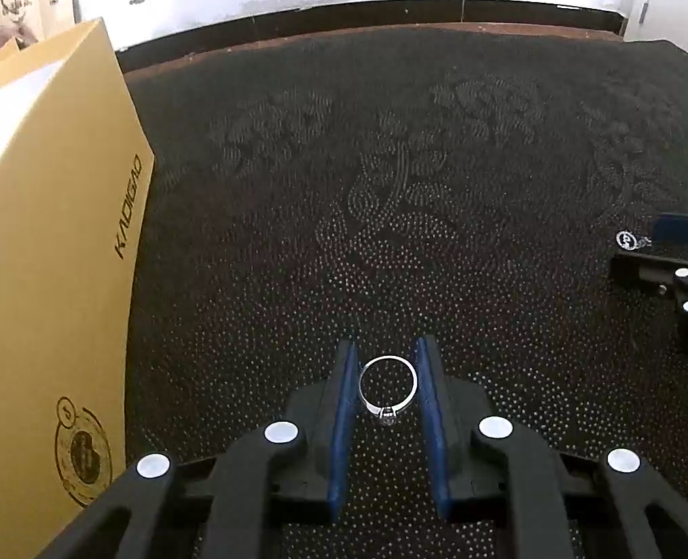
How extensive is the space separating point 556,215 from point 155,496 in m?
0.22

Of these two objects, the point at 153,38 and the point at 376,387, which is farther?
the point at 153,38

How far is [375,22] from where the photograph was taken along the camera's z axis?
1327 mm

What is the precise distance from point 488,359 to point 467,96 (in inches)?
8.09

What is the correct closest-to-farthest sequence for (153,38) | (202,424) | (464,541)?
(464,541), (202,424), (153,38)

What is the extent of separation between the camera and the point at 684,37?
3.262 feet

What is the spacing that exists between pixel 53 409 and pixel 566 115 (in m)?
0.34

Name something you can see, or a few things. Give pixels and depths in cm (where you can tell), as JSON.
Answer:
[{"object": "charm", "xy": [628, 240], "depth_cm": 19.5}, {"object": "large yellow box", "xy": [41, 248], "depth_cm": 11.0}, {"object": "silver ring", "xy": [388, 388]}, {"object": "dark tablecloth", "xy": [380, 187], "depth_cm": 22.8}]

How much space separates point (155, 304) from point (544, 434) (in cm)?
18.7

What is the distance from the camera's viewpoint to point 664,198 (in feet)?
0.69

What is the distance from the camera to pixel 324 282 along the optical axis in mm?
195

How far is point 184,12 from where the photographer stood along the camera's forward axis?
117.9cm

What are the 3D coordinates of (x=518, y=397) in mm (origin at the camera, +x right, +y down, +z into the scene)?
(70, 50, 156)

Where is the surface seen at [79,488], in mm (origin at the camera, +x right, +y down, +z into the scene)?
(-86, 68, 101)

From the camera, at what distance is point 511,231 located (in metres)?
0.20

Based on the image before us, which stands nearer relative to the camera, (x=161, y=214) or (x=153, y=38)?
(x=161, y=214)

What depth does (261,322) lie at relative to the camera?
0.609 feet

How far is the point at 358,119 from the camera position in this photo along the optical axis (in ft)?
0.87
